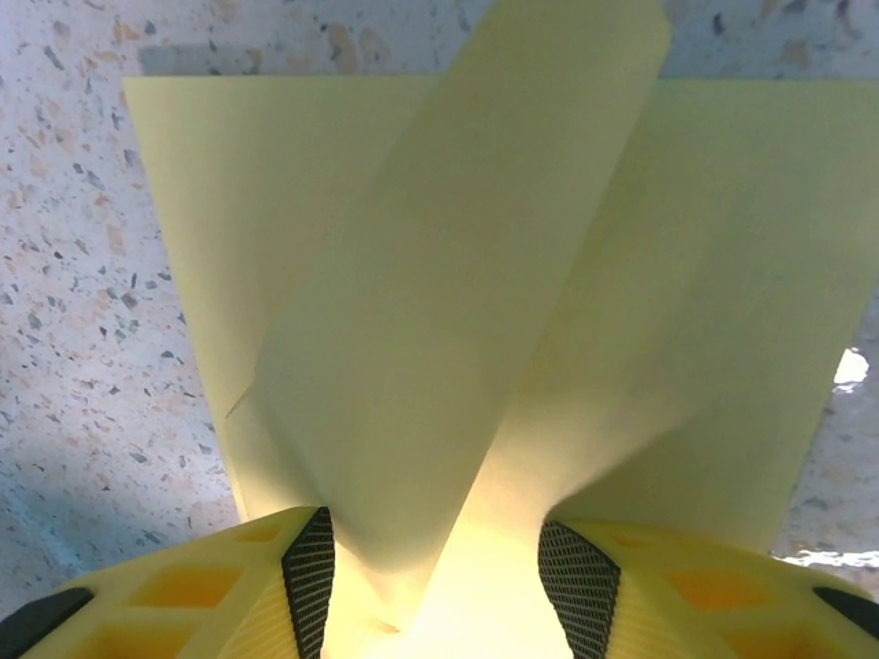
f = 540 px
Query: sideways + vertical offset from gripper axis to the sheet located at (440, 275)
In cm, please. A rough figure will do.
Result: 0 centimeters to the left; 5 centimeters up.
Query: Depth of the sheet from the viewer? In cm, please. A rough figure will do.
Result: Approximately 7 centimeters.
